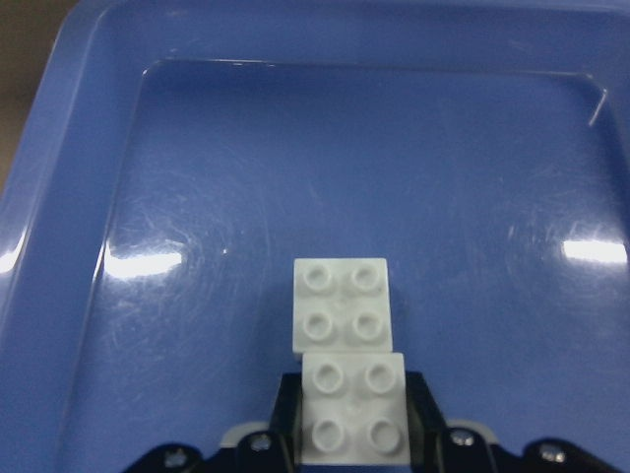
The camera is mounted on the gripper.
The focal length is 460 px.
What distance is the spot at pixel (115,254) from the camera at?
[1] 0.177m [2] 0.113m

1

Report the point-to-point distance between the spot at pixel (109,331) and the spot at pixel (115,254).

0.030m

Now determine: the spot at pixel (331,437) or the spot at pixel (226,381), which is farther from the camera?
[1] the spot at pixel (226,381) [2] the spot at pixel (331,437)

1

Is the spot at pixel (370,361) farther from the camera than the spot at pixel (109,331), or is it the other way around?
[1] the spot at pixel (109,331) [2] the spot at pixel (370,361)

1

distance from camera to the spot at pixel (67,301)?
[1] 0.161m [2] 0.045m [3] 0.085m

1

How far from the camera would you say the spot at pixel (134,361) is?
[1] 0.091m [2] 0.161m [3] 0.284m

2

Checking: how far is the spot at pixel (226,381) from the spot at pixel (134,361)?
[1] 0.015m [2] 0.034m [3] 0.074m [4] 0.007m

2

